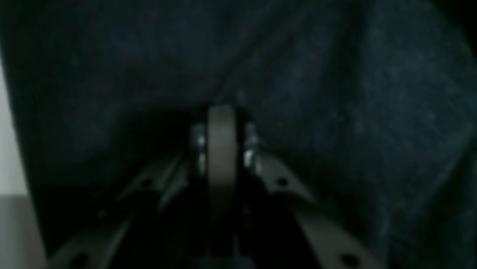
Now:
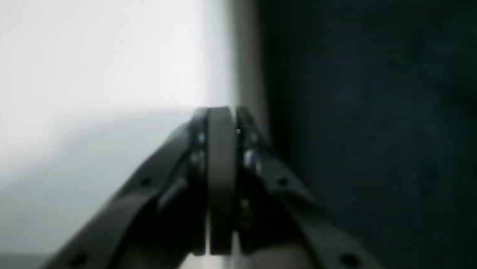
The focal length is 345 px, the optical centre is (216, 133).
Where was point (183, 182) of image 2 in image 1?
on the gripper
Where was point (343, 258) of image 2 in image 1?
on the gripper
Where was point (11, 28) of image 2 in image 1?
out of view
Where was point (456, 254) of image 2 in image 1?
out of view
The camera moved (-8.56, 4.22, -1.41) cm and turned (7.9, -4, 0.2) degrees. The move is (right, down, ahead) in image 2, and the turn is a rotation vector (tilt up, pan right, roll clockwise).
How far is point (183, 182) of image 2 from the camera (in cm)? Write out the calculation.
Same point in image 1: it moves with the camera, so can't triangulate
Depth ~ 8.9 cm
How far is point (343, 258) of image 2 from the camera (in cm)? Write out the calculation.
Same point in image 1: it moves with the camera, so can't triangulate
Depth ~ 6.4 cm
